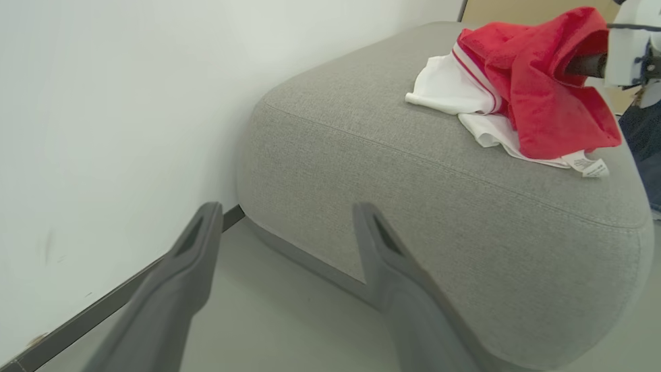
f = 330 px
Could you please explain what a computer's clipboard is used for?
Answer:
A clipboard temporarily holds text, images or files that have been copied or cut so they can be pasted elsewhere.
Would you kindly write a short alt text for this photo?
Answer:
A robot gripper's view of red and white fabric lying on a rounded grey upholstered seat beside a white wall.
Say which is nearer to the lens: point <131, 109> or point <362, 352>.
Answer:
Point <131, 109>
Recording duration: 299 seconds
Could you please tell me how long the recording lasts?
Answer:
The recording lasts 299 seconds.
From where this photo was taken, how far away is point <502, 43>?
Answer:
398 mm
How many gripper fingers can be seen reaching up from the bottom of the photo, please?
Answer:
There are two gripper fingers at the bottom of the photo.
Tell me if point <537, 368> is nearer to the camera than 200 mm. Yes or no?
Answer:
No
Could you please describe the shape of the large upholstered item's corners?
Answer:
Its corners are smoothly rounded.
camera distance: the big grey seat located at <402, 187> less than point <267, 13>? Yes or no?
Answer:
Yes
